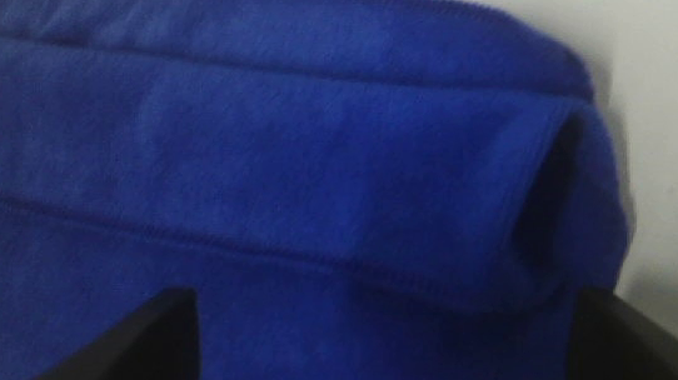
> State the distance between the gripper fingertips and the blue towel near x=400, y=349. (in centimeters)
approximately 4.3 cm
